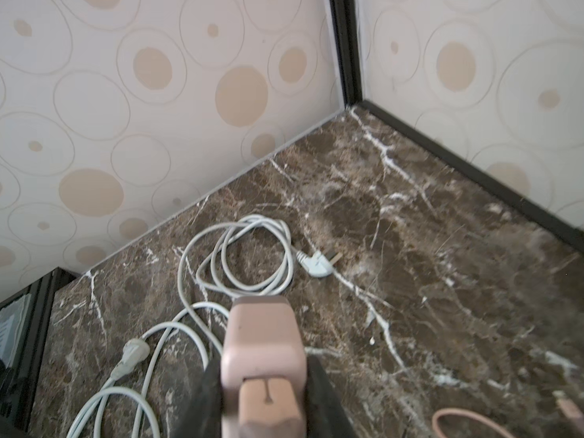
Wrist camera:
Q: Give me the depth of the spot at (238, 348). Give it in cm. No need to be exact. Answer in JSON.
A: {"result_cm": 8}
Q: Please compute the straight-line distance between the spot at (218, 151) and the spot at (56, 272). Give it in cm. No need to be exact. Answer in JSON.
A: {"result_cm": 43}
Q: which one is more distant the spot at (245, 323) or the spot at (267, 119)
Answer in JSON.
A: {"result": "spot at (267, 119)"}
Q: How far would I have to move to get from the spot at (222, 229) to the spot at (245, 323) in a straight line? Give it in cm. No need to be exact. Answer in JSON.
A: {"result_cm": 38}
Q: How much distance separates the camera from the spot at (222, 229)? Give it in cm. No need to be exact. Answer in JSON.
A: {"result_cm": 46}
Q: what is distance of the spot at (56, 272) to the camera
Give it in cm. No need to be exact. Answer in JSON.
A: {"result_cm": 52}
Q: How far back from the lens is the spot at (29, 258)? Give it in cm. No need to be exact. Answer in JSON.
A: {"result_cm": 49}
